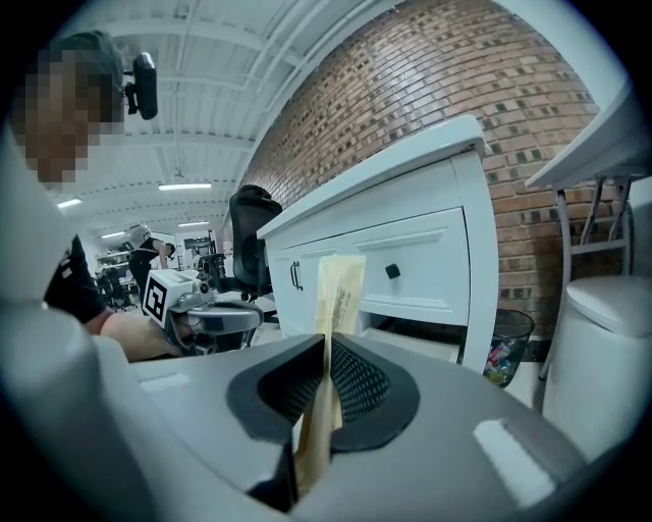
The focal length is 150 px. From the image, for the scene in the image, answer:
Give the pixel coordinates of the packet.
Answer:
(340,291)

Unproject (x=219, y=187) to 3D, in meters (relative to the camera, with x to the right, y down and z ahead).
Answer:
(-2.731, -1.836, 3.251)

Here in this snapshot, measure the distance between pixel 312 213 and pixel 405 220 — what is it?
315 mm

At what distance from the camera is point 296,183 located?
4.393ft

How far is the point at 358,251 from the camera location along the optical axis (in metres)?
0.392

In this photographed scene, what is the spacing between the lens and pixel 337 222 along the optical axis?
435 millimetres

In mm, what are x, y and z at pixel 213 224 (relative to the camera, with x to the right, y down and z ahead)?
(-3466, -1046, 4036)

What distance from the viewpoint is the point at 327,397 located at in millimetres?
94

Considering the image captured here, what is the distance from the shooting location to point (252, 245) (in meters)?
1.022

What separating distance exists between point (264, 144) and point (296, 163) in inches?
43.67

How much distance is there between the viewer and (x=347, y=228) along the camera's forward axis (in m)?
0.411

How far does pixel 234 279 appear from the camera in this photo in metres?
0.996

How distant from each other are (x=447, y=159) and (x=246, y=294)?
1411 millimetres

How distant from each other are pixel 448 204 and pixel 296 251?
53.8 centimetres

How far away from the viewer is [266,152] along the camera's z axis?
5.851 feet

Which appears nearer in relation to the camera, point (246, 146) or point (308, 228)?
point (308, 228)

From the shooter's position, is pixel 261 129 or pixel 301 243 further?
pixel 261 129

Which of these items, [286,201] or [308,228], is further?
[286,201]
